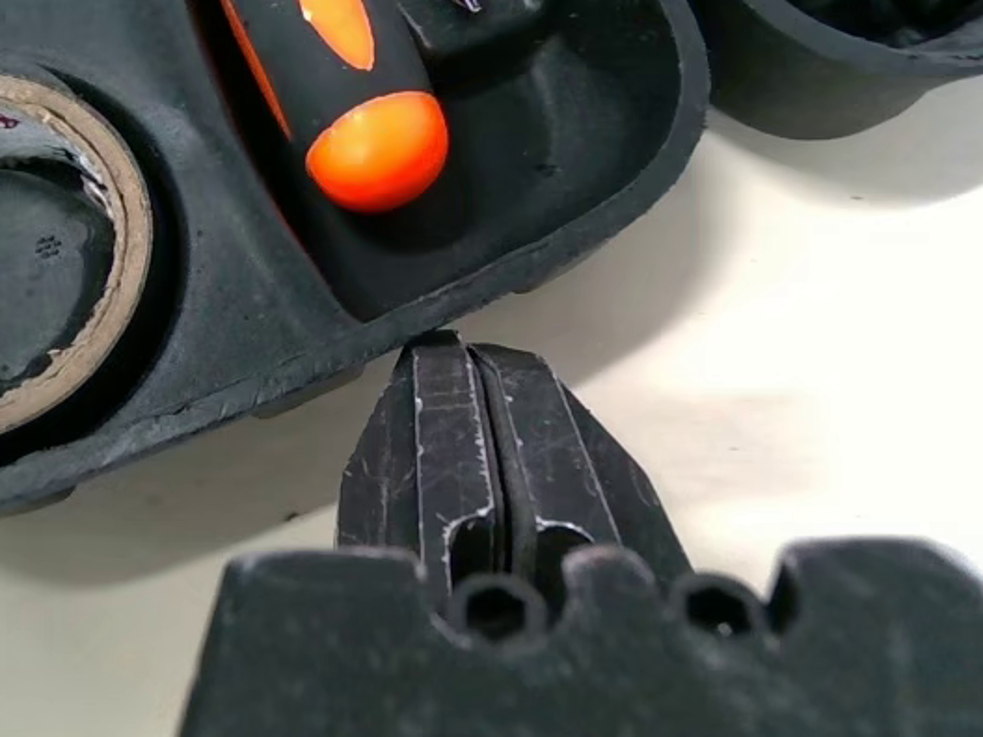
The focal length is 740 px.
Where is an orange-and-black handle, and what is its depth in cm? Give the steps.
Pixel: (321, 30)
Edges: (255, 74), (393, 5)
Size in the image = √((393 - 255)² + (74 - 5)²) = 154 px
True size ≈ 2.4 cm
Distance = focal length × true size / size in the image = 740 × 2.4 / 154 = 11.5 cm
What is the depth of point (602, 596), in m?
0.05
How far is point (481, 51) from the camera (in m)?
0.13
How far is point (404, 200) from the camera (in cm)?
11.6
